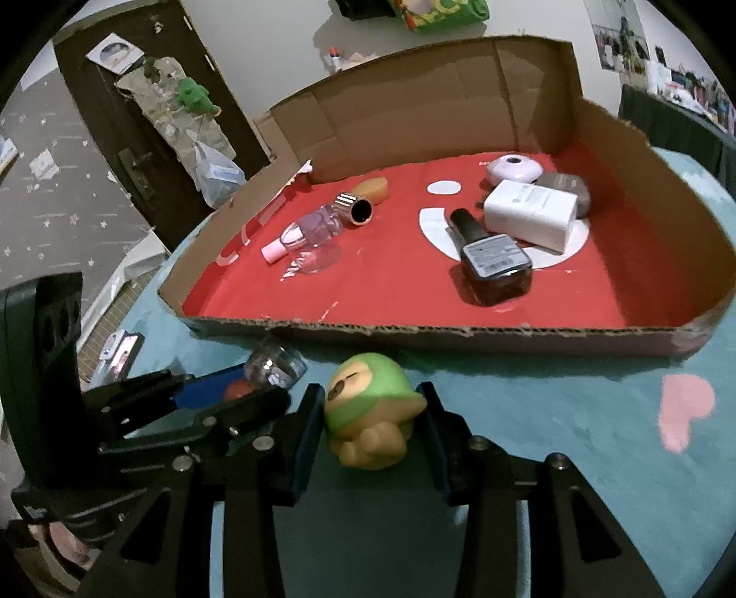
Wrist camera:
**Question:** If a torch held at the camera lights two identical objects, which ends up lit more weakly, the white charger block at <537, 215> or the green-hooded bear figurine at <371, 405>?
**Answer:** The white charger block

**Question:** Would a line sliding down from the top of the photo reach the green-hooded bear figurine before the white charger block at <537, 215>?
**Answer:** No

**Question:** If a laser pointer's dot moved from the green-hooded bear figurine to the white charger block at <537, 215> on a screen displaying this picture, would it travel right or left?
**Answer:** Right

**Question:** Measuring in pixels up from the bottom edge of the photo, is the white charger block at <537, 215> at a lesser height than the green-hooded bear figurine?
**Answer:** No

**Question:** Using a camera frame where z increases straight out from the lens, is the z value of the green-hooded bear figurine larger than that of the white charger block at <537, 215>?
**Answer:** No

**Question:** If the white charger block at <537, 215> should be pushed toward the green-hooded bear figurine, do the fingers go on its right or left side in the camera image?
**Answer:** Right

